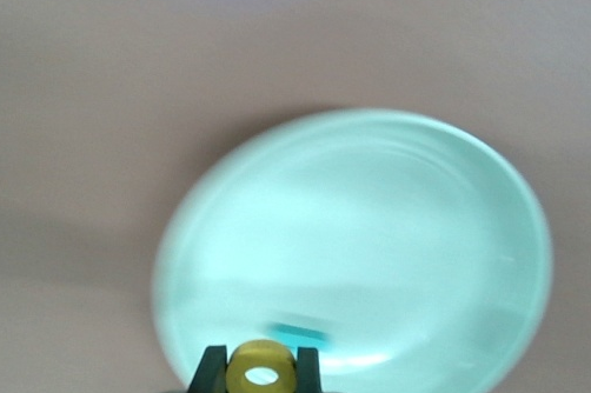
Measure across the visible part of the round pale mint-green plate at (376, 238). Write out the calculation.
True size: about 19.5 cm
Edge pixels: (172, 222), (546, 299)
Size in the image = sqrt((546 - 172)^2 + (299 - 222)^2) = 382 px
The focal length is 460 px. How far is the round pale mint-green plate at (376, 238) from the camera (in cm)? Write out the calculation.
Depth = focal length * true size / size in the image = 460 * 19.5 / 382 = 23.5 cm
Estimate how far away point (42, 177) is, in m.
0.217
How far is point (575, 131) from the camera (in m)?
0.233
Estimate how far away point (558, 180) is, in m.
0.243
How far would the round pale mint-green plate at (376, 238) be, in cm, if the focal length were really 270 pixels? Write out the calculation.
Depth = focal length * true size / size in the image = 270 * 19.5 / 382 = 13.8 cm
